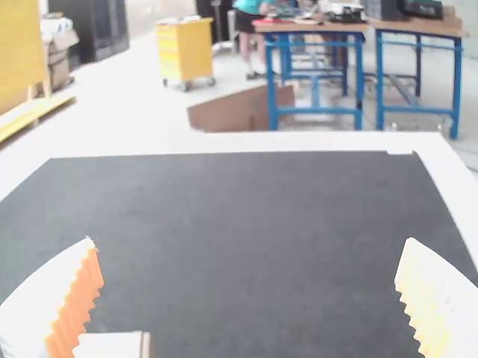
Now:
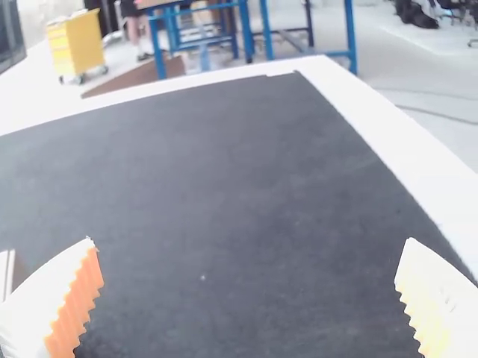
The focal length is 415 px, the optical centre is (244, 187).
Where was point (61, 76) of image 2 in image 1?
[166, 79]
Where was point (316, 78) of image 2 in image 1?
[431, 164]
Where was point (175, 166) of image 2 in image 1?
[296, 247]
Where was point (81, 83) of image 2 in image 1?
[186, 90]
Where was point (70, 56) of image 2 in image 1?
[178, 61]
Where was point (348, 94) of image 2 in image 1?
[458, 190]
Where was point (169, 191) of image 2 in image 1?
[289, 275]
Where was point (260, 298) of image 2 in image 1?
out of view
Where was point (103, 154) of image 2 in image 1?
[222, 211]
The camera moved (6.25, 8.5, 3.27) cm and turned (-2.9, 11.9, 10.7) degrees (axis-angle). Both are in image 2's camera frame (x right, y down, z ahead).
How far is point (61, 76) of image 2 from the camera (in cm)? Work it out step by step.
Same point in image 1: (166, 79)
Lens distortion: too large to triangulate
Estimated depth ~ 467.8 cm
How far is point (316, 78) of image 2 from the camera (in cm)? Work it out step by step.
Same point in image 1: (431, 164)
Lens distortion: too large to triangulate
Estimated depth ~ 89.5 cm
